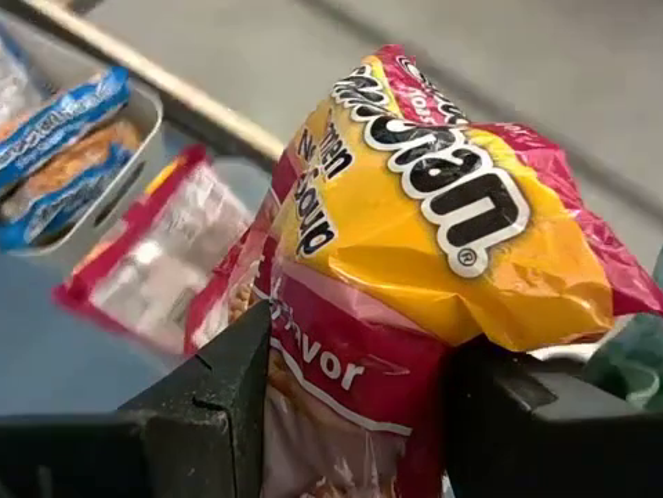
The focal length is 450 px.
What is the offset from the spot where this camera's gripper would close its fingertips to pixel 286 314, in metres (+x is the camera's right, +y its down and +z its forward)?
(-0.014, -0.006, -0.026)

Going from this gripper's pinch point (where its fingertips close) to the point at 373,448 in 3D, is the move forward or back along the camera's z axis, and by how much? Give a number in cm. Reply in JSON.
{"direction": "back", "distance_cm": 2.9}

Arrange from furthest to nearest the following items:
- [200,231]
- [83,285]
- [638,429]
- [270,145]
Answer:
[270,145] > [200,231] > [83,285] > [638,429]

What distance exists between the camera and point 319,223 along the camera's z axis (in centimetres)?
8.4

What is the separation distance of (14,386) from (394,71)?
0.328 m

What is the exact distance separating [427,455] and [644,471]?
0.045m

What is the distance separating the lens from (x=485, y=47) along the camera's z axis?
1.602m

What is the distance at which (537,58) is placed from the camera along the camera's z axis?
5.326 feet

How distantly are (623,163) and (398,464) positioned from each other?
1.768 m

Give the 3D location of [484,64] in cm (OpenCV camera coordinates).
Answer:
(52.9, -64.1, 157.4)

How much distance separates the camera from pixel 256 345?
79mm

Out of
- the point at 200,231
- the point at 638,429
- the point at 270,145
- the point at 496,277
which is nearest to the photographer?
the point at 638,429

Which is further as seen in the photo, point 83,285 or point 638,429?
point 83,285

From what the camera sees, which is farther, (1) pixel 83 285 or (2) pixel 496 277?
(1) pixel 83 285

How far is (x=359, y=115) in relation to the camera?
0.103 m

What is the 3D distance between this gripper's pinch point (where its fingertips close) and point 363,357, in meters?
0.035

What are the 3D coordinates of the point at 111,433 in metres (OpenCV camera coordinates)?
(-0.017, 0.014, 0.034)

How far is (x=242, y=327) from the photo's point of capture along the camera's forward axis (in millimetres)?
87

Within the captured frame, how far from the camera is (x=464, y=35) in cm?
160.5

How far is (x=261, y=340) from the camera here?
81 mm

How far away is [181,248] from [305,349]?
7.27 inches

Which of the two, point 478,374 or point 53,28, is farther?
point 53,28

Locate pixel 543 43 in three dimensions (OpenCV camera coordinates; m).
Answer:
(0.771, -0.747, 1.653)

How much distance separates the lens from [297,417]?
84 mm

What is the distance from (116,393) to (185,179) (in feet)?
0.566

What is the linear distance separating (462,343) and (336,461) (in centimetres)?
3.2

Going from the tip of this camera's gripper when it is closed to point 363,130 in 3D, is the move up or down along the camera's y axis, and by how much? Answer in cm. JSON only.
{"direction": "up", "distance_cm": 4.3}
